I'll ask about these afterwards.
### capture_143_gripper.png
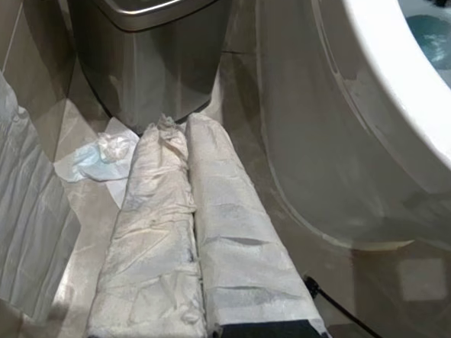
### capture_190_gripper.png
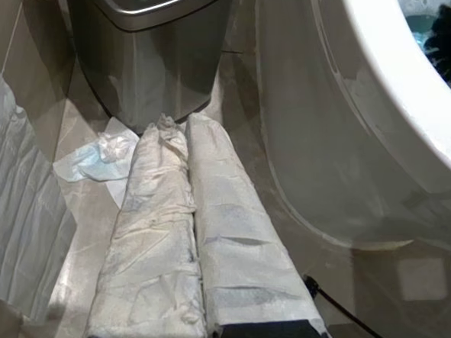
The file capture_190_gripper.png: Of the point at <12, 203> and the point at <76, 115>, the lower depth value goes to the point at <12, 203>.
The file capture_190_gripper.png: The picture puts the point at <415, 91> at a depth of 38.8 cm.
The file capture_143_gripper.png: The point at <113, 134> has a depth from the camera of 77.5 cm.
